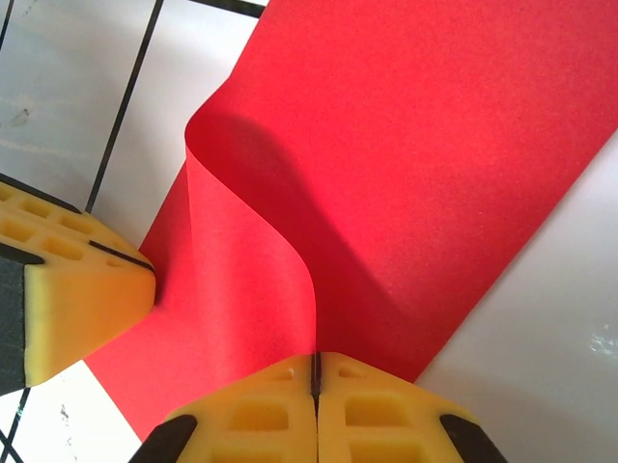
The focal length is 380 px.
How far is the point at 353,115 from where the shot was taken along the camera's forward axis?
0.327ft

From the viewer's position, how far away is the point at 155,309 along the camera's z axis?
0.427ft

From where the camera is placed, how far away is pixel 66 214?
125 millimetres

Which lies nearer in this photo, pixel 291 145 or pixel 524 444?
pixel 524 444

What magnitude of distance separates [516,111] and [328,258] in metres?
0.055

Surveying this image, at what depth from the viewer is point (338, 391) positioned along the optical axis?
71 millimetres

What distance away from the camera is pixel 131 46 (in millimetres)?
140

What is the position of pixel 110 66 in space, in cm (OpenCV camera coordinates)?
(-7.6, -6.5, 14.5)

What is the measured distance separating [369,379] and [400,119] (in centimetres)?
6.1

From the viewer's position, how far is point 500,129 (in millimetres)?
84

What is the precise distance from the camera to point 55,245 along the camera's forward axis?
10.7 cm

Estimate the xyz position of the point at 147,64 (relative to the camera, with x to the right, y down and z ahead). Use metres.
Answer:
(-0.058, -0.062, 0.136)

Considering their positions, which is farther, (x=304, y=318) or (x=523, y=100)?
(x=304, y=318)

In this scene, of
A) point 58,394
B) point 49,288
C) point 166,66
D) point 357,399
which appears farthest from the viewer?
point 58,394

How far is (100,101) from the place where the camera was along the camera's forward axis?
0.147 m

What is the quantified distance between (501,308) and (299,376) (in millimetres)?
46

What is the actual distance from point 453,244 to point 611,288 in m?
0.031

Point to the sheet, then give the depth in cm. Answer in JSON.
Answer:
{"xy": [416, 145], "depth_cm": 9.2}
